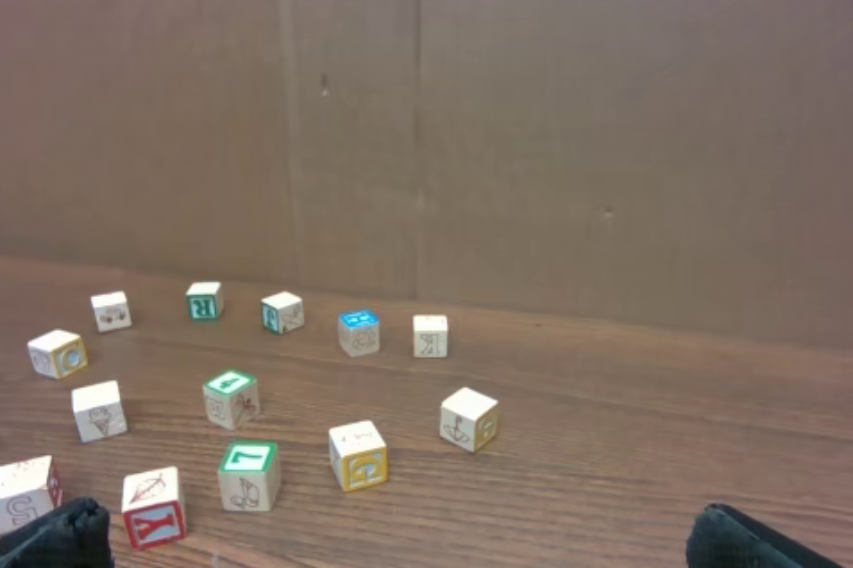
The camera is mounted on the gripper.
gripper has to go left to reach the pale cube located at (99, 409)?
yes
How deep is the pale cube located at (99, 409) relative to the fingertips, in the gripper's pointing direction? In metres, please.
approximately 0.272 m
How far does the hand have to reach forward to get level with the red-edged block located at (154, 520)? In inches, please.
approximately 6.8 in
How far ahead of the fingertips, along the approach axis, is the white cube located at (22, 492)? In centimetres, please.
approximately 18.4 cm
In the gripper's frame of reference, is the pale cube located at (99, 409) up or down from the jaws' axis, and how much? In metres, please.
0.157 m down
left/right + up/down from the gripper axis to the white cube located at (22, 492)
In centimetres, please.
22.4 cm left, 15.5 cm down
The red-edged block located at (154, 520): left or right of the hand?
left
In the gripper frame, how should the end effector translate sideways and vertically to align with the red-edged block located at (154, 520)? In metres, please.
0.145 m left, 0.164 m down
